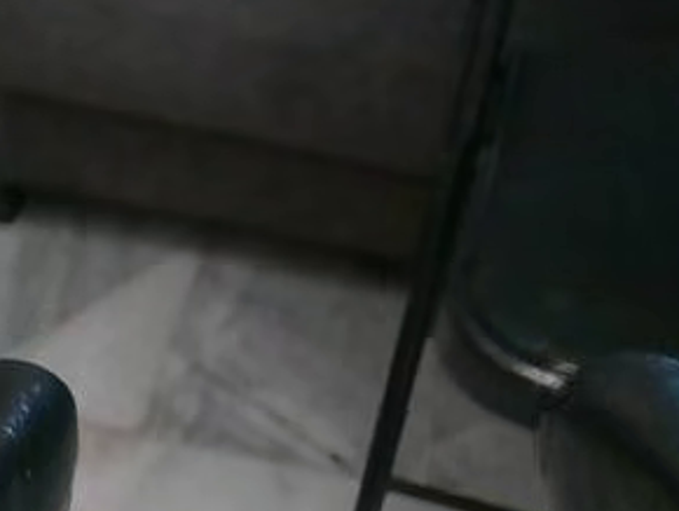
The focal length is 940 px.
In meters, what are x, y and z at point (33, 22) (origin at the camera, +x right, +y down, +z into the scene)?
(-0.273, -0.207, 0.850)

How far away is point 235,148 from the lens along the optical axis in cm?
92.4

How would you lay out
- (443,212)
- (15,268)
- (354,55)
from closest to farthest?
(443,212), (354,55), (15,268)

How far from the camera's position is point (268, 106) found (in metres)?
0.864

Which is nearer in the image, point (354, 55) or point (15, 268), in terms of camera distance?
point (354, 55)

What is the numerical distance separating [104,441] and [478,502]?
14.87 inches

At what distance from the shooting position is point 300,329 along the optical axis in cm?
101.7

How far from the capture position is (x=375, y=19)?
0.809 metres

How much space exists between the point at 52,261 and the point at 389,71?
460 millimetres

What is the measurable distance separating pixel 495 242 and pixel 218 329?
0.515 meters

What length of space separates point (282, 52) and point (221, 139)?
12.4 centimetres

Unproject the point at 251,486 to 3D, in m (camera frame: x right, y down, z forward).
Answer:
(-0.082, 0.214, 0.862)

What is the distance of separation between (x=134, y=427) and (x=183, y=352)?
0.108 m

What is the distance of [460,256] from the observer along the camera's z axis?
553 mm

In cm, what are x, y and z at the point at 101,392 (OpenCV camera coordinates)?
(-23.8, 13.6, 92.3)

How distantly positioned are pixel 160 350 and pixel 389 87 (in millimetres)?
358

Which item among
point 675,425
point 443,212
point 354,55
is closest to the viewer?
point 675,425

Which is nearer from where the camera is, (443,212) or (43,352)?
(443,212)

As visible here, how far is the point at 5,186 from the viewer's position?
1.057 meters

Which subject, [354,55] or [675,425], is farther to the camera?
[354,55]

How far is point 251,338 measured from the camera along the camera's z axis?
1.000m

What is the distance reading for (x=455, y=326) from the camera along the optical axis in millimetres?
512

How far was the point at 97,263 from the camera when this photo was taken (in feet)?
3.481
